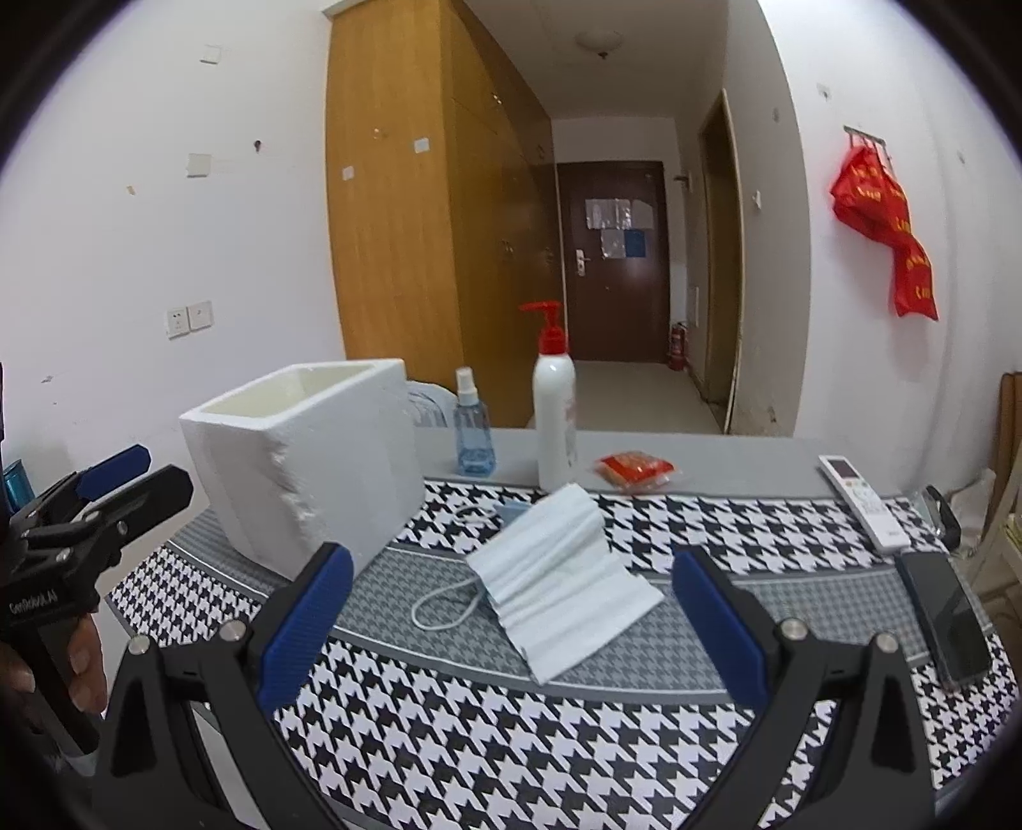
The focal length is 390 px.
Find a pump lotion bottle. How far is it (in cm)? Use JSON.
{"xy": [555, 370], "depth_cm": 37.6}
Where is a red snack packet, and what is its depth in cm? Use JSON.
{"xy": [630, 471], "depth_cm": 41.1}
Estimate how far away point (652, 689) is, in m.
0.197
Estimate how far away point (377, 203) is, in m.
1.312
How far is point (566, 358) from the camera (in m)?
0.384
